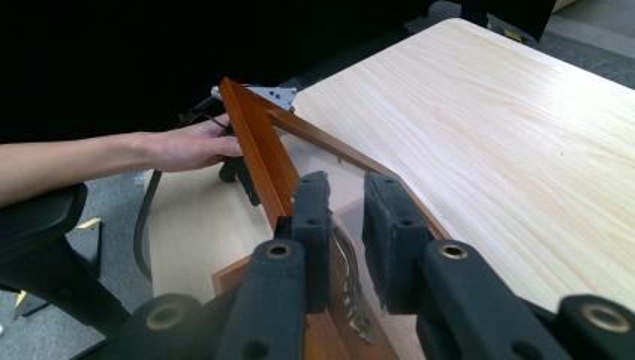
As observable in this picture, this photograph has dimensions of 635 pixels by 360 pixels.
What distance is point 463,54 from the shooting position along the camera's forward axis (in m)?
0.50

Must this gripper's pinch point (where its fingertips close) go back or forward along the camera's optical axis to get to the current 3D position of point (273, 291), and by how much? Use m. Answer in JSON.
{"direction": "back", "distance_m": 0.054}

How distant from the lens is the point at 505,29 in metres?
1.25

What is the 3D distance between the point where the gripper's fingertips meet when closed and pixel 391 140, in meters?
0.34

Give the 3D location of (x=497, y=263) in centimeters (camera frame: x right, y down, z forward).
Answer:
(16.7, 7.7, 29.8)

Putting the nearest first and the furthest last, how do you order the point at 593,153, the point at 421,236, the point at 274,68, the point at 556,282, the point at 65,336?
the point at 421,236 < the point at 556,282 < the point at 593,153 < the point at 274,68 < the point at 65,336

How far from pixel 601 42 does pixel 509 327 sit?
1.92m

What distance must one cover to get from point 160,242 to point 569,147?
1.629 ft

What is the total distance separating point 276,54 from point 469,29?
0.61 meters

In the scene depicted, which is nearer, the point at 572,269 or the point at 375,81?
the point at 572,269

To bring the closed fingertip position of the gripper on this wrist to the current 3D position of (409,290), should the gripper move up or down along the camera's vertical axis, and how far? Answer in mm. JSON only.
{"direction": "down", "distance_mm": 21}

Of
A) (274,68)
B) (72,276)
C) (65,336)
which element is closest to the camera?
(72,276)

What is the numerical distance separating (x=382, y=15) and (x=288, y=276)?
48.53 inches

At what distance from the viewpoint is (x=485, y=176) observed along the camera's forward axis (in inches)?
14.12

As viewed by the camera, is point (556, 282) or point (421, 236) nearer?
point (421, 236)

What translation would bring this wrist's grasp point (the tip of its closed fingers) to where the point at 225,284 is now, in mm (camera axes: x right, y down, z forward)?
(-95, 91, 192)

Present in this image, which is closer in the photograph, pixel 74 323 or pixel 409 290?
pixel 409 290

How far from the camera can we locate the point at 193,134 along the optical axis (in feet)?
1.20

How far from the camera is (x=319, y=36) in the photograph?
3.419 feet

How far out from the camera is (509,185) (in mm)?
345

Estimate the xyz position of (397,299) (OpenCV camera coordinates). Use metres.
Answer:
(0.020, 0.030, 0.080)

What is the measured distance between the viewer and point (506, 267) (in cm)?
29.4

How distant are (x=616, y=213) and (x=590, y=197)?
23 mm

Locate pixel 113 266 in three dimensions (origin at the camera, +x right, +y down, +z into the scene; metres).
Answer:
(-0.819, 0.348, 1.299)

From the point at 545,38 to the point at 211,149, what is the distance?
5.833ft

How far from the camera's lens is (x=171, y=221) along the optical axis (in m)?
0.44

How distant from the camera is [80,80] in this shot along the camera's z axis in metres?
0.80
